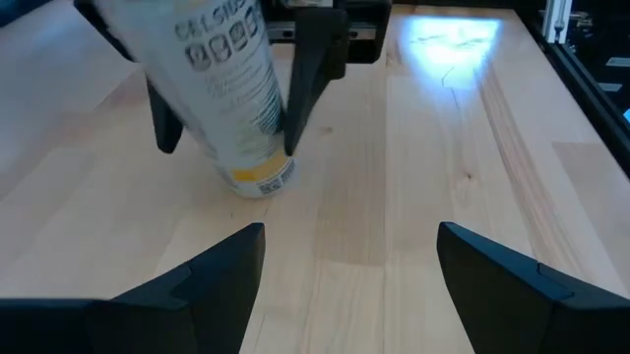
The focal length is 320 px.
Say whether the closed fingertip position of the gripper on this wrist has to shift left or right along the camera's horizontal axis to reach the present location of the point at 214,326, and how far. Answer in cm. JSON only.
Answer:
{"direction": "left", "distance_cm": 3.3}

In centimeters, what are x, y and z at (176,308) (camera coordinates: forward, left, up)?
(5.6, 2.5, -2.3)

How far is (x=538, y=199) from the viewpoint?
0.766 ft

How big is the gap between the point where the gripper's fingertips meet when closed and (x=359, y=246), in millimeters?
104

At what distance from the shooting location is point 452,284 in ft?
0.310

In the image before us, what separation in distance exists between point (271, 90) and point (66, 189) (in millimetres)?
192

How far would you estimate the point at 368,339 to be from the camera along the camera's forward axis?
6.73 inches

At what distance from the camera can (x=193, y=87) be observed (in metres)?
0.140

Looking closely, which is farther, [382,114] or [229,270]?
[382,114]

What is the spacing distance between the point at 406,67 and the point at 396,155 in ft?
0.484

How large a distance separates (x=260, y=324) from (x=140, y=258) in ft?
0.302

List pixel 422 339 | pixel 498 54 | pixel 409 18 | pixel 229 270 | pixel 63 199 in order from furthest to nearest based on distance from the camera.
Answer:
pixel 409 18 > pixel 498 54 > pixel 63 199 > pixel 422 339 > pixel 229 270

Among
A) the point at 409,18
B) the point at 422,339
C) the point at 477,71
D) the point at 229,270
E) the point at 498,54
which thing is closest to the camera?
the point at 229,270

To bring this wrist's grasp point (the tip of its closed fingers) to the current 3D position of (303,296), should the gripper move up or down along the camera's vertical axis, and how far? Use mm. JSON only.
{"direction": "down", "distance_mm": 49}

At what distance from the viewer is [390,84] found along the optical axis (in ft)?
1.103

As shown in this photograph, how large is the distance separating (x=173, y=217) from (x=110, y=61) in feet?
0.874

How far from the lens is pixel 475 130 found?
0.286 meters

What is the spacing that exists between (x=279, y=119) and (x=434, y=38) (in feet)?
1.029

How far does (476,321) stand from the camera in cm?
8.3

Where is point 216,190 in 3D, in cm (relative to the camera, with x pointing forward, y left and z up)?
(24.1, 7.7, -0.7)

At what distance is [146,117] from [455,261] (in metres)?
0.304

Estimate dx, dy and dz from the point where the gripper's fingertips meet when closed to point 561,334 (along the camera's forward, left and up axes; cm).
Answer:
(-5.3, -3.4, -0.9)

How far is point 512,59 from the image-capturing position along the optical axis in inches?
14.59

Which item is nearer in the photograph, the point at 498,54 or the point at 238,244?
the point at 238,244

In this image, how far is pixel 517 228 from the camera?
0.711 feet

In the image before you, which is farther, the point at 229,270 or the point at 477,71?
the point at 477,71

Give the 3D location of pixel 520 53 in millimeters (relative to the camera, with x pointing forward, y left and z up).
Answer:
(381, -245, 154)
